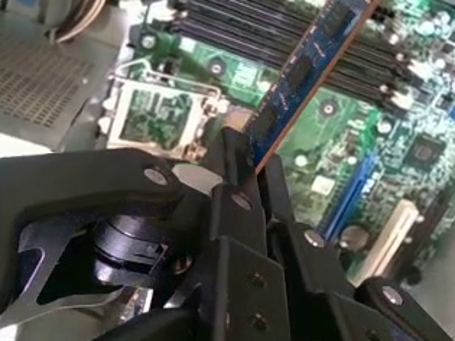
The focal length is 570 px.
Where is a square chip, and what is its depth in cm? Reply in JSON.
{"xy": [425, 152], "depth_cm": 37.2}
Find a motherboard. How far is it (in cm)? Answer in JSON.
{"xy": [425, 104], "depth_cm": 35.7}
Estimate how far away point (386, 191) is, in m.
0.386
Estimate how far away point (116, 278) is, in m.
0.108
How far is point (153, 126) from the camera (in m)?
0.365
